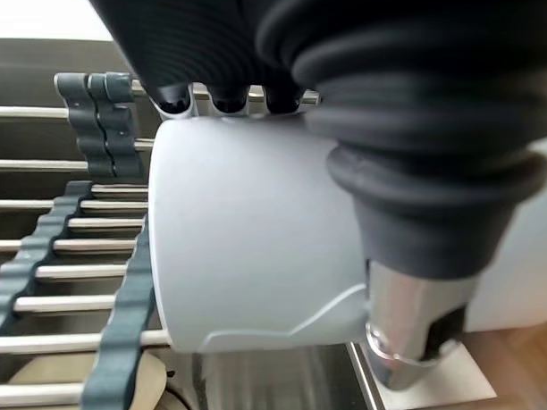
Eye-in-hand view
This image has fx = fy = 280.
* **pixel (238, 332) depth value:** 0.085 metres.
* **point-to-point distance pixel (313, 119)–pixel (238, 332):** 0.065 metres.
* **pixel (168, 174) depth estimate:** 0.075 metres.
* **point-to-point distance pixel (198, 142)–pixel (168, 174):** 0.012 metres.
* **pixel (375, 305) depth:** 0.073 metres.
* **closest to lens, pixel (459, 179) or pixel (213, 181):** Pixel (459, 179).
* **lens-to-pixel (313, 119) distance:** 0.062 metres.
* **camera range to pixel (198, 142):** 0.079 metres.
